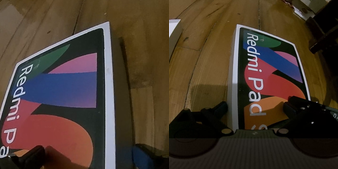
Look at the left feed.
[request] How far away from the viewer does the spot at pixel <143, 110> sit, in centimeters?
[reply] about 15.4 centimeters
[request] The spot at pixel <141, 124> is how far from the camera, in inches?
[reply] about 5.8 inches
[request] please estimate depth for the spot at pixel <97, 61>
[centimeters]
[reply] about 16.0 centimeters
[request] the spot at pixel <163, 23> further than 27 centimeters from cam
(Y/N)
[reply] N
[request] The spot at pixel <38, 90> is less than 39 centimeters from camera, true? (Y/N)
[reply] Y
